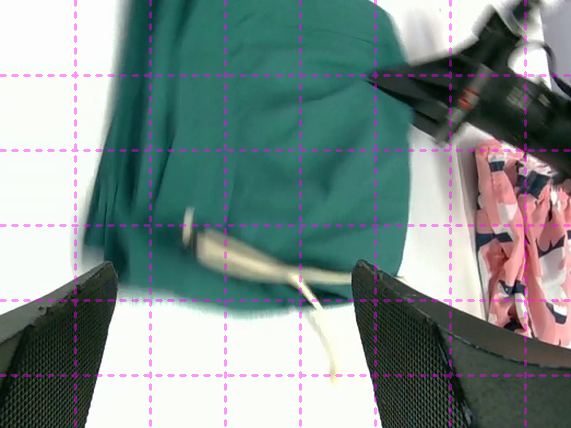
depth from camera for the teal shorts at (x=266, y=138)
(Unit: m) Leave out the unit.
0.327

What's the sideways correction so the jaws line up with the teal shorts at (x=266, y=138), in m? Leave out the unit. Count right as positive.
0.027

